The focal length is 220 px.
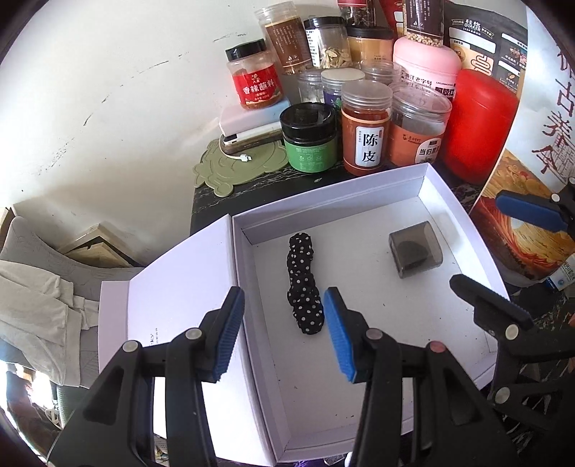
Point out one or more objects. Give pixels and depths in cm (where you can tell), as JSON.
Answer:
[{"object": "orange-labelled jar", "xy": [366, 129], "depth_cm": 21.7}, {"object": "red canister", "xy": [478, 125]}, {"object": "small smoky-grey plastic case", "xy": [414, 253], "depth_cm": 18.0}, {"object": "open white box", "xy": [323, 204], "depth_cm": 22.5}, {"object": "green mat", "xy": [234, 168], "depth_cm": 33.9}, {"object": "green jar", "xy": [310, 142], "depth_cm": 25.3}]

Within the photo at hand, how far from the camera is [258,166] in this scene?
32.8 cm

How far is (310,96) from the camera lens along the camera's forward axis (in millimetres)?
291

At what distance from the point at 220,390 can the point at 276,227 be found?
17.0 centimetres

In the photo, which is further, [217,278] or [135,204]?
[135,204]

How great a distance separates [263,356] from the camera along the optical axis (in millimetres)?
165

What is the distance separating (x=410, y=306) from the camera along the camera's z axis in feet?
0.598

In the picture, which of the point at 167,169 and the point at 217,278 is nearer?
the point at 217,278

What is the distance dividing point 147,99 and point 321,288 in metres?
0.422

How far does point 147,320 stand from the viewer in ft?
0.697

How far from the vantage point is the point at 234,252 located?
0.626 feet

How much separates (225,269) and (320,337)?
108mm

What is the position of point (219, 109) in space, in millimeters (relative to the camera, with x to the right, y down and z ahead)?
(-119, -224, 349)

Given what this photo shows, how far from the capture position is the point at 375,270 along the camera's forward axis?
21.1 cm

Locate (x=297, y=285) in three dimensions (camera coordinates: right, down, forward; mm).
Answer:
(11, 49, 195)

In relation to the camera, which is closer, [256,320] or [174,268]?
[256,320]

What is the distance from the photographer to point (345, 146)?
0.853 feet

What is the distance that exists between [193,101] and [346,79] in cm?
26.6
